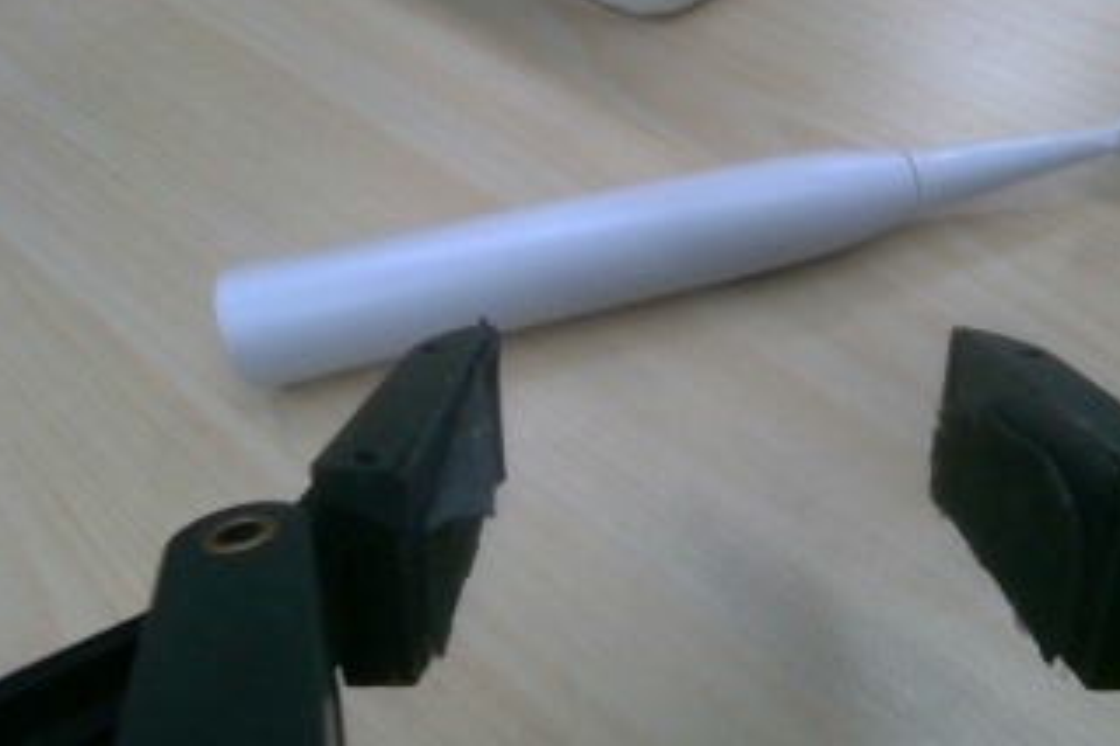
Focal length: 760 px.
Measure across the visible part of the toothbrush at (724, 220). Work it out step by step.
Real size ≈ 2.5 cm
Endpoints: (714, 168), (736, 275)
Size in the image = √((736 - 714)² + (275 - 168)²) = 109 px
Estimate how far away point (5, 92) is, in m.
0.215
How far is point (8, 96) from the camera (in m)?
0.214
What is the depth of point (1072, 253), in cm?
18.4
